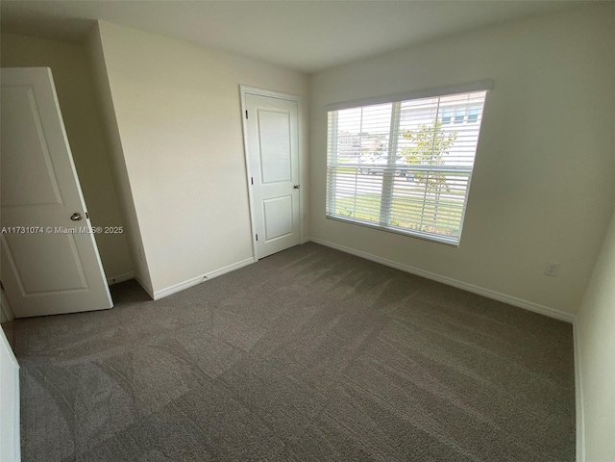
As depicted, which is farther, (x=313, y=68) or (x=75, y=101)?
(x=313, y=68)

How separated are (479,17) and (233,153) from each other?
7.89 feet

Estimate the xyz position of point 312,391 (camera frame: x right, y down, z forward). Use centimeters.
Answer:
(3, 98, 157)

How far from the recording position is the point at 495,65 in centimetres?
208

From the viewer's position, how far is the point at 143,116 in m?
2.17

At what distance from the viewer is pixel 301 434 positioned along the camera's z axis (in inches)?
52.5

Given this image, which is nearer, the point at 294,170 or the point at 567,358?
the point at 567,358

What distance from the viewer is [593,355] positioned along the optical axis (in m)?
1.46

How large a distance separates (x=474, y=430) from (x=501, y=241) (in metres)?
1.65

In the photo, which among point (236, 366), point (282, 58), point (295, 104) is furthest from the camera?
point (295, 104)

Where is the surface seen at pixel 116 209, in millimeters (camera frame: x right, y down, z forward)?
(-2065, -234, 2770)

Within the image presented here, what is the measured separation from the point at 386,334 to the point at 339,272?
1.08 metres

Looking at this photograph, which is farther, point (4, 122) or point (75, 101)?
point (75, 101)

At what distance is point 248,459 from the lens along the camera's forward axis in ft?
4.03

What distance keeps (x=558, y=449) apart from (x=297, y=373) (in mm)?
1382

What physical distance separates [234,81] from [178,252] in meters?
1.87

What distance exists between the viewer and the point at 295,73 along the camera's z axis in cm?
320

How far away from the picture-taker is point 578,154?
74.4 inches

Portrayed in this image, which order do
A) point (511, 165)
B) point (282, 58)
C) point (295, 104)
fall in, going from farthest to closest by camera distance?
point (295, 104), point (282, 58), point (511, 165)

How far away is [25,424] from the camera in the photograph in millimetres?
1390

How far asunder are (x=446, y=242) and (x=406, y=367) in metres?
1.46

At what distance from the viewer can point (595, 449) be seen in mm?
1080

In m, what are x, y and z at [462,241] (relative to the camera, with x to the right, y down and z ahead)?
(1.55, 0.10, 2.56)
